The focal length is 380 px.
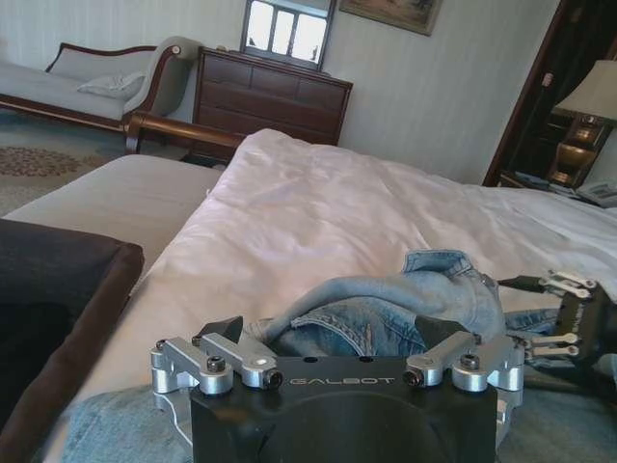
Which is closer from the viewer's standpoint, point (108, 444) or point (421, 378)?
point (421, 378)

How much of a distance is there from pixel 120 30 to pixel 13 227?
131.29 inches

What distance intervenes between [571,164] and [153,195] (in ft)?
7.93

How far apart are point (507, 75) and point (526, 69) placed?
6.65 inches

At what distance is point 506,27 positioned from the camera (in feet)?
10.44

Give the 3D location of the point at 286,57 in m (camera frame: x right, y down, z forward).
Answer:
(-0.192, -1.501, 3.180)

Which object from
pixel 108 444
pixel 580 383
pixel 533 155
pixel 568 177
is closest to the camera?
pixel 108 444

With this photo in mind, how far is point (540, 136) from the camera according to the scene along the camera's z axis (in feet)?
11.02

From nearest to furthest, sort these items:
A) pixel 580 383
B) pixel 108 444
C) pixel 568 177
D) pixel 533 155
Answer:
1. pixel 108 444
2. pixel 580 383
3. pixel 568 177
4. pixel 533 155

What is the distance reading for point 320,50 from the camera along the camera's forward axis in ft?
10.38

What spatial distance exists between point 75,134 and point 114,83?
0.61 meters

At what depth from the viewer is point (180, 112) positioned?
3261mm

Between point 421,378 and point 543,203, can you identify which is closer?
point 421,378

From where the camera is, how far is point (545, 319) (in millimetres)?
520

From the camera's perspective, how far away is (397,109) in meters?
3.42

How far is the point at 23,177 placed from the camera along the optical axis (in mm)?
2087

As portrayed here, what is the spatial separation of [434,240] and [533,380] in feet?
1.38

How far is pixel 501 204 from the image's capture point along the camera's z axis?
1472 millimetres

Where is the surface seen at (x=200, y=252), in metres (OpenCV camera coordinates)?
(-0.152, 0.022, 0.527)

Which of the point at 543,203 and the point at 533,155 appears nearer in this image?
the point at 543,203

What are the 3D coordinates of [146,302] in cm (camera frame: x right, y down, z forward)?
(-17.3, 7.0, 40.0)

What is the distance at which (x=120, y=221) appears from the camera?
3.130 feet
